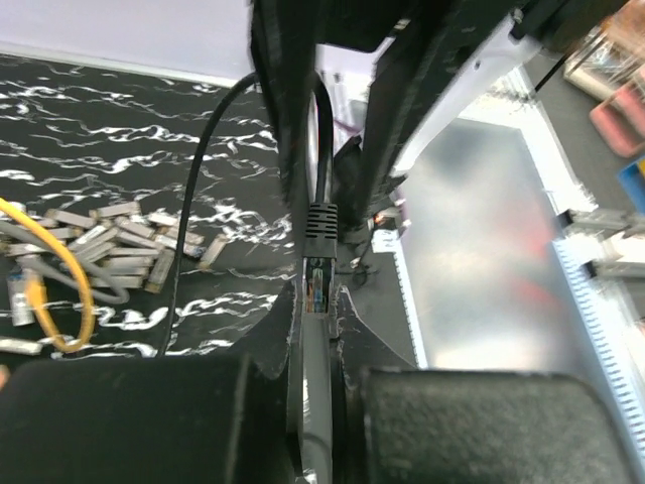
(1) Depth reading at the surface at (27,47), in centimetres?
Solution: 57.4
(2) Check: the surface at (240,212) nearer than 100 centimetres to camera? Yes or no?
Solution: yes
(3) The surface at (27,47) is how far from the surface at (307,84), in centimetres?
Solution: 65.6
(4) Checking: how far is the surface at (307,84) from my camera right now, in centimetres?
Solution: 13.9
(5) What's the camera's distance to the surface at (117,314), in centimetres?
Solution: 45.1
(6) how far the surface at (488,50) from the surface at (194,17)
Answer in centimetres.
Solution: 48.5
